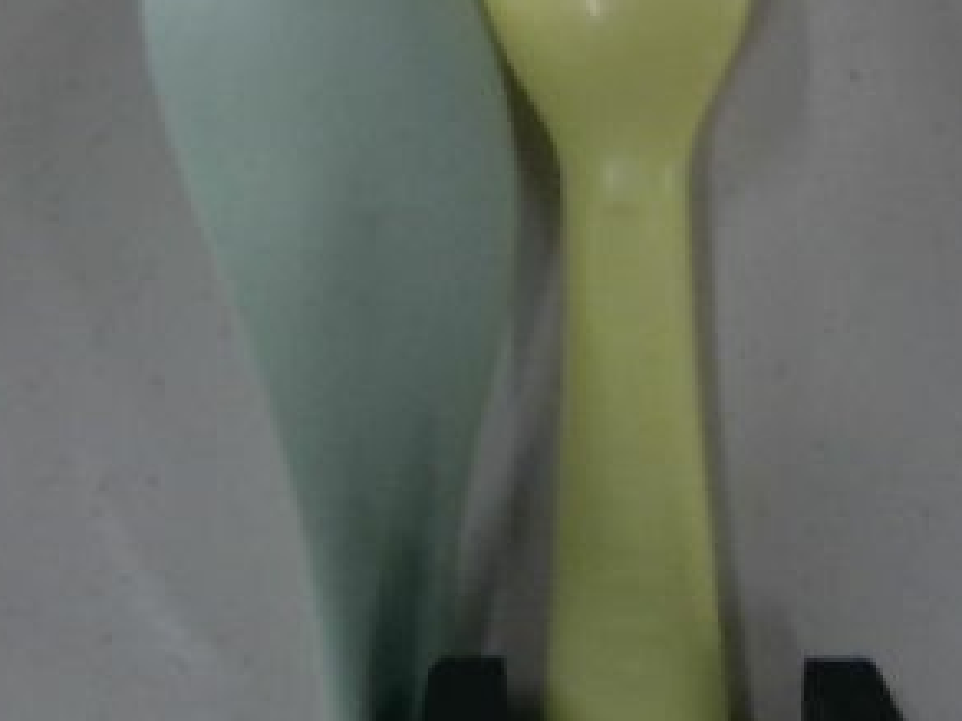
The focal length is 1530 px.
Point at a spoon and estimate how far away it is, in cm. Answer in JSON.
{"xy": [317, 37], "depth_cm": 14.7}
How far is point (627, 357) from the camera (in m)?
0.156
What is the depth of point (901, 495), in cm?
16.0
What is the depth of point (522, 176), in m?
0.158
